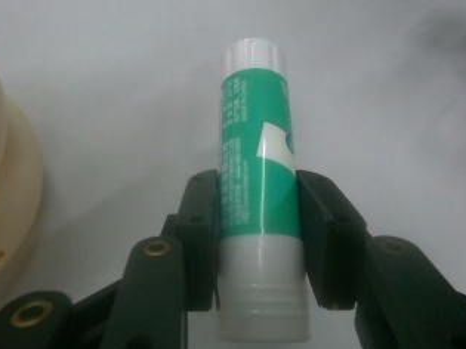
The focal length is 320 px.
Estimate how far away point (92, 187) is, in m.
0.135
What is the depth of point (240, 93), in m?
0.096
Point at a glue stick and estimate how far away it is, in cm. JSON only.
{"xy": [262, 292], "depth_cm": 7.1}
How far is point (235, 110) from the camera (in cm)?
9.4
